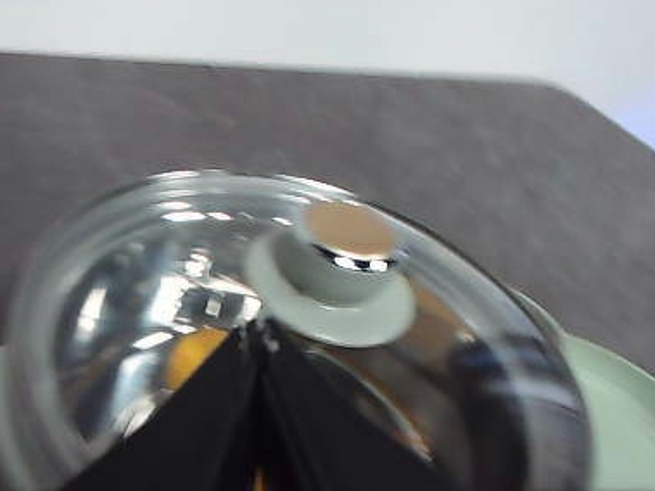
Compute the depth of the knob seen at (334, 279) in camera coordinates. [cm]
29 cm
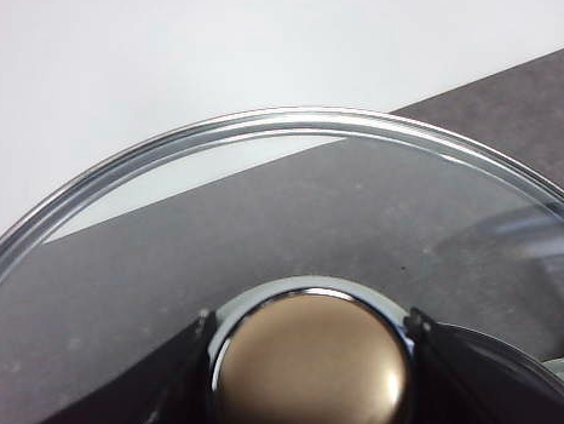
Compute the depth of the point at (385, 6) in camera coordinates. [cm]
76 cm
